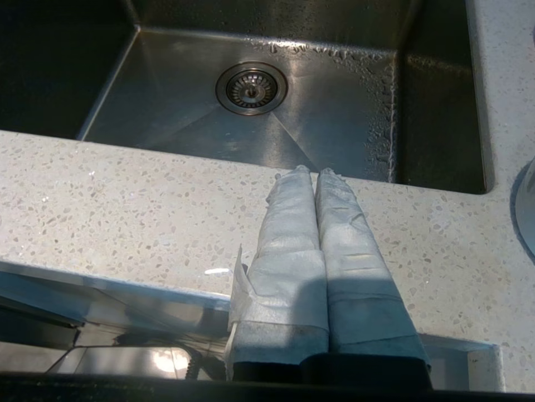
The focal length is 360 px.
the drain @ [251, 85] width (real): 11.7 cm
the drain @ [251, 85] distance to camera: 59.5 cm
